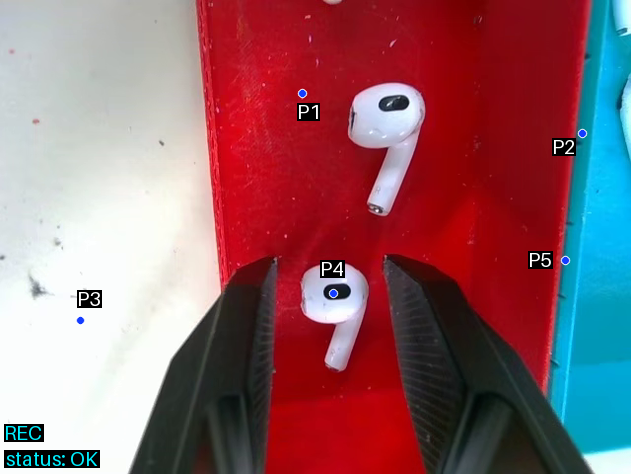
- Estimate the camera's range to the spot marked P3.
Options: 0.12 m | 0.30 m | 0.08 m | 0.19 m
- 0.12 m
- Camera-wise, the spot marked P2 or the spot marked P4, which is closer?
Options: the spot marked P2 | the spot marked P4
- the spot marked P2
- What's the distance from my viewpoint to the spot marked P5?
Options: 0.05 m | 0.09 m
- 0.09 m
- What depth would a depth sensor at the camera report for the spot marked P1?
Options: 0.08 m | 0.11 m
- 0.11 m
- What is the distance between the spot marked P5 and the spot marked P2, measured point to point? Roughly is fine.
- 0.03 m
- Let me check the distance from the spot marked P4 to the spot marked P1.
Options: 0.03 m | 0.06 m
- 0.06 m
